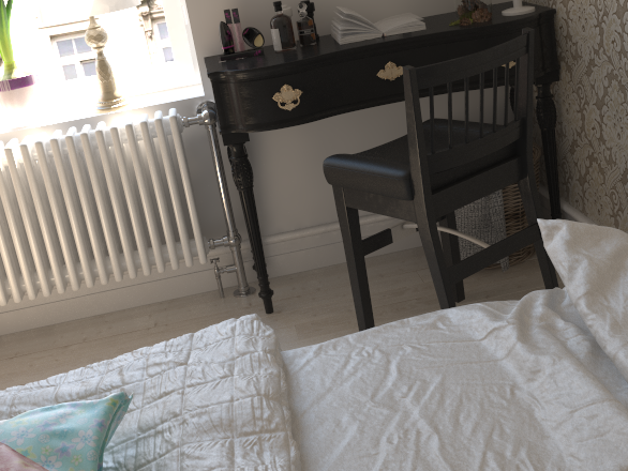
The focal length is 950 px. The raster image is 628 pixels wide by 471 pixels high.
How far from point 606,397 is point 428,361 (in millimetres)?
369

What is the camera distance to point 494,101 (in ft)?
7.80

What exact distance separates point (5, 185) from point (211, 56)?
783mm

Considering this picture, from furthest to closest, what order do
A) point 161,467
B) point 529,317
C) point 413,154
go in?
1. point 413,154
2. point 529,317
3. point 161,467

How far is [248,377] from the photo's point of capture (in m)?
1.54

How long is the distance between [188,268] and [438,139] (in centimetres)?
114

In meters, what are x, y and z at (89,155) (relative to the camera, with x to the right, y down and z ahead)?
(-0.72, -0.26, 3.04)

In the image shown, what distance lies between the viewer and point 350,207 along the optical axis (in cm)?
259

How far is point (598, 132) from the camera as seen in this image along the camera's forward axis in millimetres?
2787

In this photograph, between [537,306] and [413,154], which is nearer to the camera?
[537,306]

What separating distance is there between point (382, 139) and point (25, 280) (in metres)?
1.30

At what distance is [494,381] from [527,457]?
219 mm

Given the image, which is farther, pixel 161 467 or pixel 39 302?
pixel 39 302

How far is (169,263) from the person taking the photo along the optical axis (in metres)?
3.35

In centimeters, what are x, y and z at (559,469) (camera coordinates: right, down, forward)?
(33, 32, 129)

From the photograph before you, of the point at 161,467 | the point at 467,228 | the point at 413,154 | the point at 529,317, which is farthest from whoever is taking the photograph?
the point at 467,228

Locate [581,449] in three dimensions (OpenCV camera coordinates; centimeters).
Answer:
(36, 29, 130)

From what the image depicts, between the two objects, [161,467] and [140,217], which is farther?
[140,217]

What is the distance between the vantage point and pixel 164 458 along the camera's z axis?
1.40 m

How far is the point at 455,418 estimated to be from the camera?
1458 mm

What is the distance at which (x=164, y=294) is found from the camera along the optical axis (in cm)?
338

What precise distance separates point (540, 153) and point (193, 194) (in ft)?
3.82

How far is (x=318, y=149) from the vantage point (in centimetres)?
331
